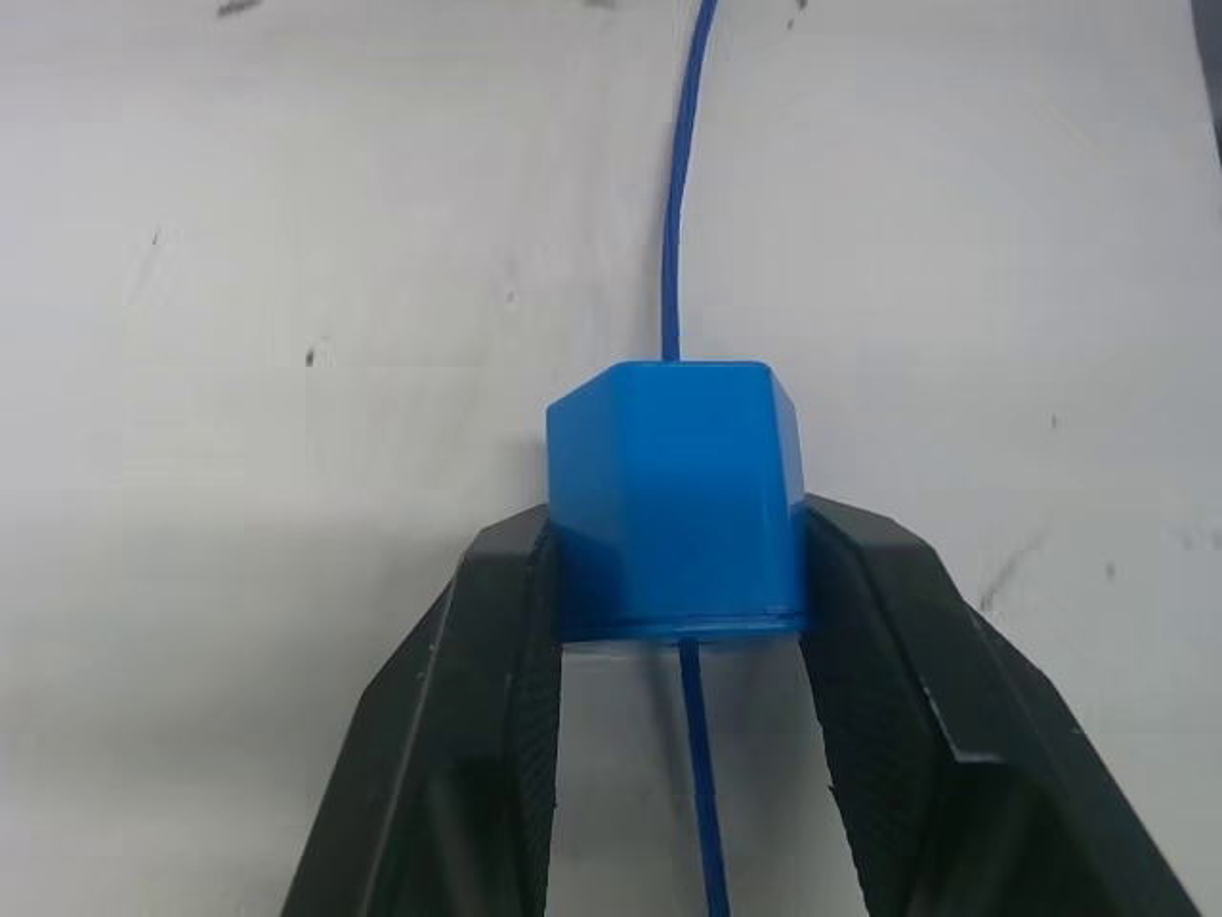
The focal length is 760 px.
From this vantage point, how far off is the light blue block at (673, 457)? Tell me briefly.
Measured from the camera, the light blue block at (673, 457) is 8.3 cm away.
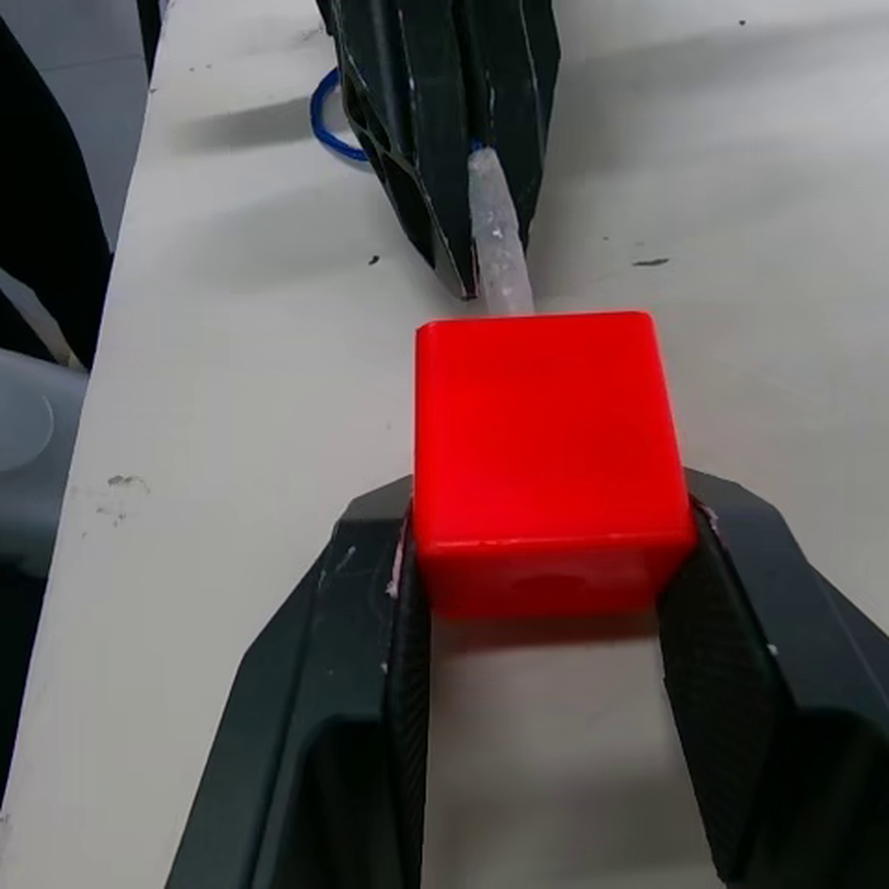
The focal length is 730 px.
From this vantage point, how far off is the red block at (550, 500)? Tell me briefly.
Measured from the camera, the red block at (550, 500) is 7.6 cm away.
